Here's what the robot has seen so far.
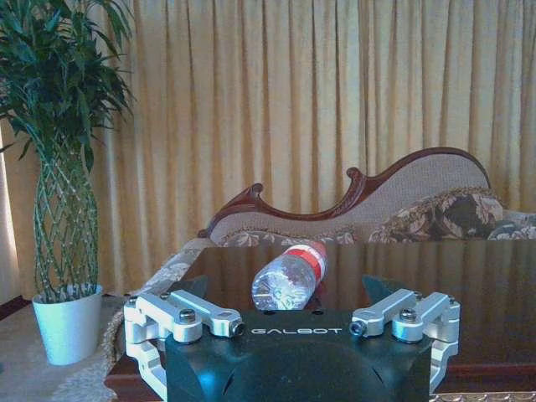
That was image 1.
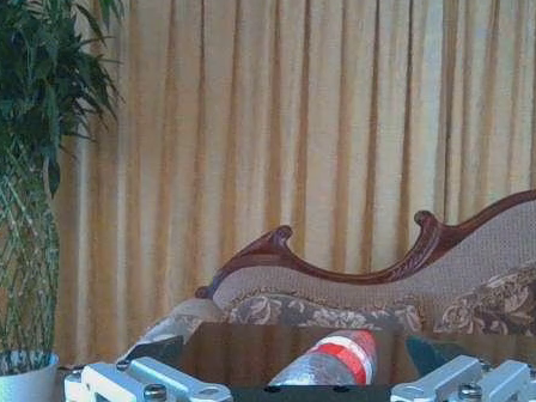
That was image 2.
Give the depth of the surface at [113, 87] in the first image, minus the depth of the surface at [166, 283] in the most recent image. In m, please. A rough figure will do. -0.7 metres.
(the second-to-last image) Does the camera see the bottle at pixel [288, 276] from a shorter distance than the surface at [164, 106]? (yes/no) Yes.
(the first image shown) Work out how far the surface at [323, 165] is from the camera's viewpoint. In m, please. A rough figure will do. Around 2.4 metres.
